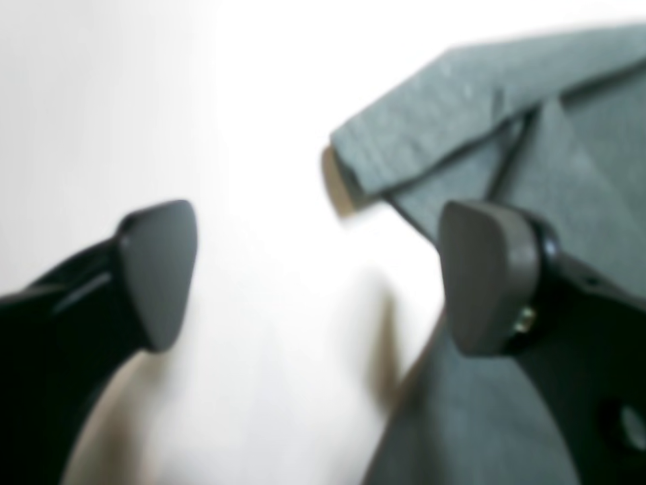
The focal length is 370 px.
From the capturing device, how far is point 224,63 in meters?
0.177

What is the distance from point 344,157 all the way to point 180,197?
0.081 metres

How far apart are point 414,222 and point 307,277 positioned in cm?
5.4

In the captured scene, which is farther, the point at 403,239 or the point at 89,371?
the point at 403,239

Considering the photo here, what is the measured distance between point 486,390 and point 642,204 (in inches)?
4.08

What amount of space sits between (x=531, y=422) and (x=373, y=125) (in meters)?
0.139

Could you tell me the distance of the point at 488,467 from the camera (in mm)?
150

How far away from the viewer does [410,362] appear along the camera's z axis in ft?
0.525

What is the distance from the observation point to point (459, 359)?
0.509 ft

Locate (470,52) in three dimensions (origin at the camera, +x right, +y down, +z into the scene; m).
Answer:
(0.065, -0.083, 0.161)

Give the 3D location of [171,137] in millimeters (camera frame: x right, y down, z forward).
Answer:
(-73, -50, 176)

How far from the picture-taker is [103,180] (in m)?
0.177

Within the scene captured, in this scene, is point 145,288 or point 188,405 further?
point 188,405

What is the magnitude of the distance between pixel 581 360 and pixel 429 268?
0.099m

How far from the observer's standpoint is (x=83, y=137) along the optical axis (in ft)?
0.589

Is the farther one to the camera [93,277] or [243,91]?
[243,91]

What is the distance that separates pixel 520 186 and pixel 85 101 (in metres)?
0.208

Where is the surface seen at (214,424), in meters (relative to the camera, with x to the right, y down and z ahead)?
(-0.049, 0.082, 0.165)

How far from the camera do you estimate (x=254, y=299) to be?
6.59 inches

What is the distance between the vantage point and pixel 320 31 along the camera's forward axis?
17.5 cm

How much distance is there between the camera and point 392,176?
0.146 meters
